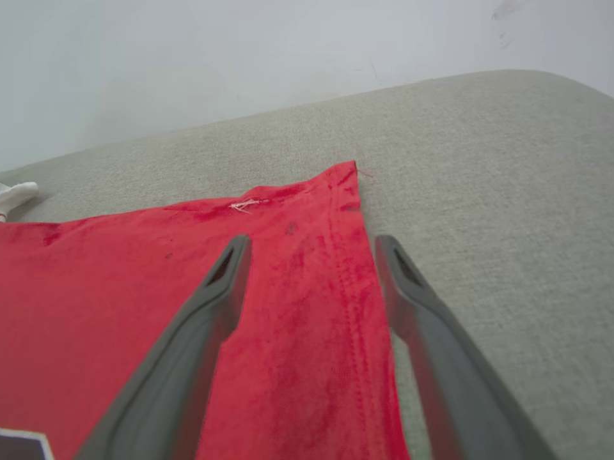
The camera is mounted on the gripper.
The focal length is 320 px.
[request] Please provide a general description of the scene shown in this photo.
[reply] A piece of red fabric with some loose threads along its edge lies on a grey, textured surface in front of a pale background. Two dark gripper fingers extend into view from the bottom of the photo. Small portions of white objects are visible at the left side.
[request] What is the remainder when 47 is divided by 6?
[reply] The remainder is 5.
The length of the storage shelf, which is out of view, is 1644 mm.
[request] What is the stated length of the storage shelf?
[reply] The storage shelf is stated to be 1644 mm long.
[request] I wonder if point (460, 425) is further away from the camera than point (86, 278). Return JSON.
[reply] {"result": false}
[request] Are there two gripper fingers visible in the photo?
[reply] Yes, there are two.
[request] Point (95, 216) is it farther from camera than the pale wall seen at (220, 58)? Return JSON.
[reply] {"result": false}
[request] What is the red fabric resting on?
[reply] The red fabric is lying on a grey, textured surface.
